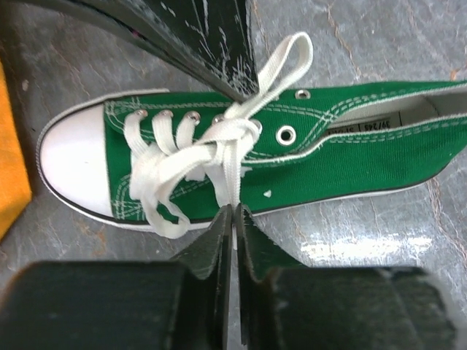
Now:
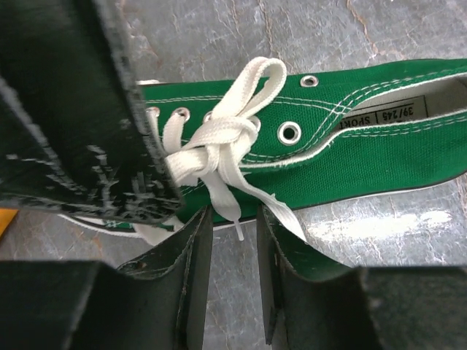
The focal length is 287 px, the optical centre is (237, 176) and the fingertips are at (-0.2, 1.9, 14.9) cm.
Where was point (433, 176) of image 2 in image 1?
[406, 178]
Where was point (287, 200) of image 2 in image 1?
[281, 197]
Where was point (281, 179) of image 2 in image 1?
[276, 177]
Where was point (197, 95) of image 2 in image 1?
[206, 102]
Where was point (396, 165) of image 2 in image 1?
[375, 167]
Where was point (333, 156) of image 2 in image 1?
[322, 158]
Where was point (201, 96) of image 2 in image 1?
[210, 103]
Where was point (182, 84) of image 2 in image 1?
[190, 93]
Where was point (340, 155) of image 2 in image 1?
[328, 158]
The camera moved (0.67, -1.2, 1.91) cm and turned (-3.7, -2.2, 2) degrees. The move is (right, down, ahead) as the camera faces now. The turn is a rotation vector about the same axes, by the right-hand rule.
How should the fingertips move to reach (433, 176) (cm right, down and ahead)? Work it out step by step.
In image 1: (406, 178)
Lens distortion: small
With the camera's turn undone = (406, 178) rotated by (3.7, 2.2, -2) degrees = (421, 153)
Shift in y = 153 - 176 = -23 px
Pixels from centre = 153 - 176 = -23 px
Depth = (focal length * move down - pixels from centre * move ahead) / shift = (287 * (-1.2) - (-23) * 1.91) / (-23) = (-344.4 - (-43.93)) / (-23) = -300.47 / (-23) = 13.1 cm
Right of the camera = (x - centre x) * depth / focal length = (433 - 237) * 13.1 / 287 = 8.9 cm
Down from the camera = (y - centre y) * depth / focal length = (176 - 176) * 13.1 / 287 = 0.0 cm
Offset = (right, down, depth) - fingertips = (8.9, 0.0, 13.1) - (-0.2, 1.9, 14.9) = (9.1, -1.9, -1.8) cm
Between the fingers? no
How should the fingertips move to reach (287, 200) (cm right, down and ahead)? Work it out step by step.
In image 1: (281, 197)
Lens distortion: small
With the camera's turn undone = (281, 197) rotated by (3.7, 2.2, -2) degrees = (293, 177)
Shift in y = 177 - 200 = -23 px
Pixels from centre = 177 - 176 = 1 px
Depth = (focal length * move down - pixels from centre * move ahead) / shift = (287 * (-1.2) - 1 * 1.91) / (-23) = (-344.4 - 1.91) / (-23) = -346.31 / (-23) = 15.1 cm
Right of the camera = (x - centre x) * depth / focal length = (287 - 237) * 15.1 / 287 = 2.6 cm
Down from the camera = (y - centre y) * depth / focal length = (200 - 176) * 15.1 / 287 = 1.3 cm
Offset = (right, down, depth) - fingertips = (2.6, 1.3, 15.1) - (-0.2, 1.9, 14.9) = (2.8, -0.6, 0.2) cm
Between the fingers? maybe
